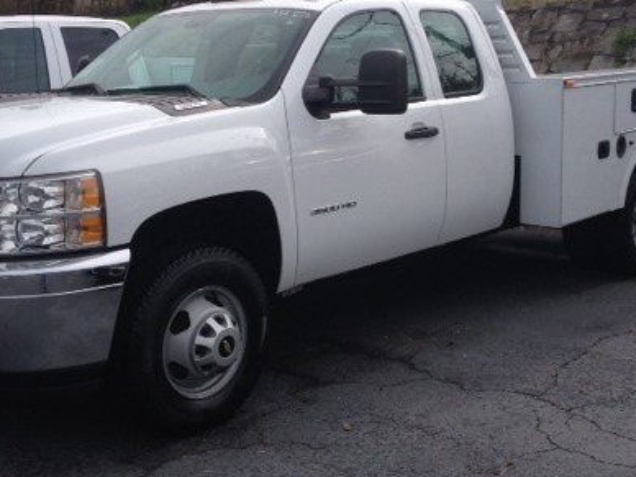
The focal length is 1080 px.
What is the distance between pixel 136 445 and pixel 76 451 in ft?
0.82

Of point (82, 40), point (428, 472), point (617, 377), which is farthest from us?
point (82, 40)

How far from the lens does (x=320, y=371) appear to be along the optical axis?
223 inches

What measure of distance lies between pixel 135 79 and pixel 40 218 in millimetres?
1640

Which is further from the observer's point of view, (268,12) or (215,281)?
(268,12)

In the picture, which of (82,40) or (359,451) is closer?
(359,451)

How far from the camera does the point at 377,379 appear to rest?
5.49m

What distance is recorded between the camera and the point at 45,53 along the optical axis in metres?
8.91

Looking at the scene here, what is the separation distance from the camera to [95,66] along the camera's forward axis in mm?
6014

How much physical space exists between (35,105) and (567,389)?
2898 mm

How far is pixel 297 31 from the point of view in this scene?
18.0ft

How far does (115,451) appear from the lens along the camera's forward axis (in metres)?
4.60

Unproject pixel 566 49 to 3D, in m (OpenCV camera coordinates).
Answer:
(2.93, -2.22, 12.52)

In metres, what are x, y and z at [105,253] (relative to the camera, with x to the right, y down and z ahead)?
(-0.83, 0.06, 4.26)

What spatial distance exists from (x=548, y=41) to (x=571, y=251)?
586 centimetres

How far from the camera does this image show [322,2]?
576 centimetres

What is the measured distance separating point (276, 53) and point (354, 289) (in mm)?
2401

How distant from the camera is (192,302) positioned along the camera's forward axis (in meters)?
4.63

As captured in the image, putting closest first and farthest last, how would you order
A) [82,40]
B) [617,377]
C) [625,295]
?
[617,377] → [625,295] → [82,40]

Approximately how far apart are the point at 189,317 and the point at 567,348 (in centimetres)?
235

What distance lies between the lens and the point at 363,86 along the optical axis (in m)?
5.17

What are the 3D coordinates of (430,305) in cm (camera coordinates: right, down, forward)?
(72, 43, 690)
